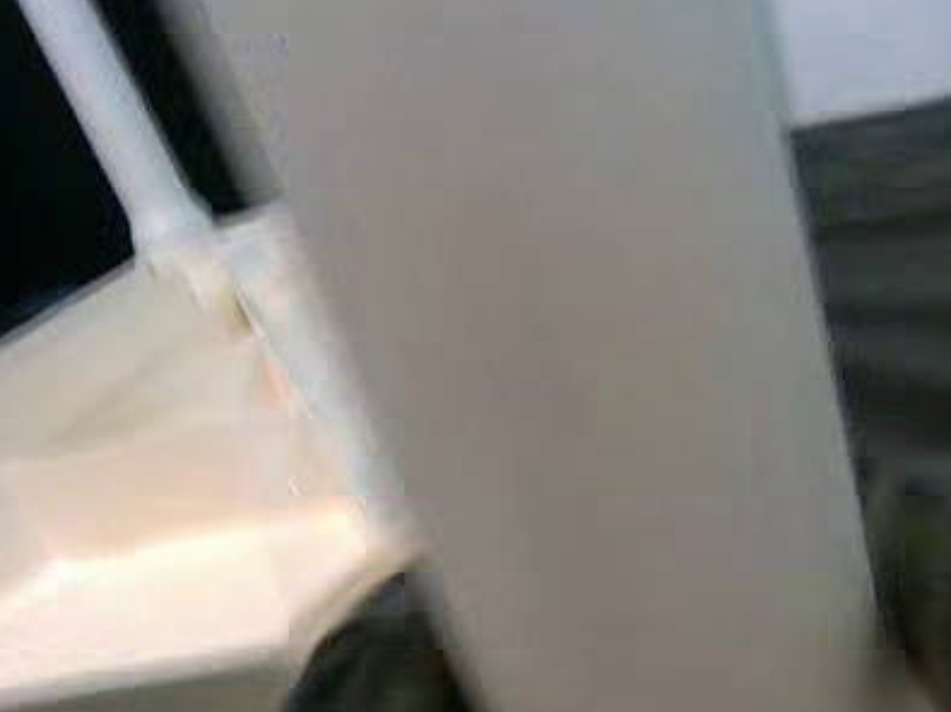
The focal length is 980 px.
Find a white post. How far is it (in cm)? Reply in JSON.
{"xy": [540, 193], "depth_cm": 5.6}
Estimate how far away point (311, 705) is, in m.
0.070
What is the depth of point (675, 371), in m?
0.061
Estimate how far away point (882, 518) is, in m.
0.079
